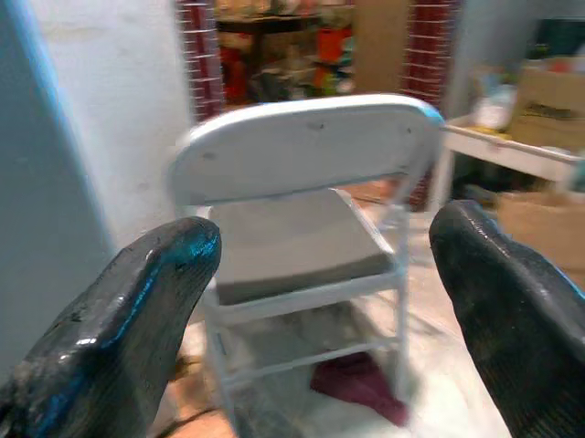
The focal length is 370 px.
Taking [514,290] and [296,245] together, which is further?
[296,245]

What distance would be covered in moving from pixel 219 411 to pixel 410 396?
52.9cm

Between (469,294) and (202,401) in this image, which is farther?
(202,401)

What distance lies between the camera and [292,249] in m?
0.825

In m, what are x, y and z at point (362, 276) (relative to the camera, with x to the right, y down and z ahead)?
(0.149, 0.128, 0.771)

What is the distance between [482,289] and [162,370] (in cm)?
6.8

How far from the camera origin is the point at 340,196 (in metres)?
0.986

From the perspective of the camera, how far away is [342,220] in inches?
35.44

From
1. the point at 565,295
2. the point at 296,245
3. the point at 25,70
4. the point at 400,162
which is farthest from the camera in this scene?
the point at 296,245

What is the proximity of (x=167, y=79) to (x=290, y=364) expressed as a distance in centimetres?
72.4

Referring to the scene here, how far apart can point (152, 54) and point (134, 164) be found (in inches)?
10.12

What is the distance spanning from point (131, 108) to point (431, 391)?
42.00 inches

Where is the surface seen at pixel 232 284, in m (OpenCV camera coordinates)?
(-0.121, 0.141, 0.757)

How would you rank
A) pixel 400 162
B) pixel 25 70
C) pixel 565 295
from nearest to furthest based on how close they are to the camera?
pixel 565 295 < pixel 25 70 < pixel 400 162

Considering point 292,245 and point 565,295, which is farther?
point 292,245

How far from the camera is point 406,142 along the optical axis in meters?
0.574

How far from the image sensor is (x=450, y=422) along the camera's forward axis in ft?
3.026

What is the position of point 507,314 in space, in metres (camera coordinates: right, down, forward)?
(0.041, 0.019, 0.069)

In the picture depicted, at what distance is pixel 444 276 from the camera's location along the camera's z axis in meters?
0.093

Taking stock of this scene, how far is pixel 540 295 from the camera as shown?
0.063 metres

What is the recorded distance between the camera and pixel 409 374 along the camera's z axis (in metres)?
1.061

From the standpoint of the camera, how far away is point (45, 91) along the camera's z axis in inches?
15.33

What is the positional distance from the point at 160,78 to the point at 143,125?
0.117 m
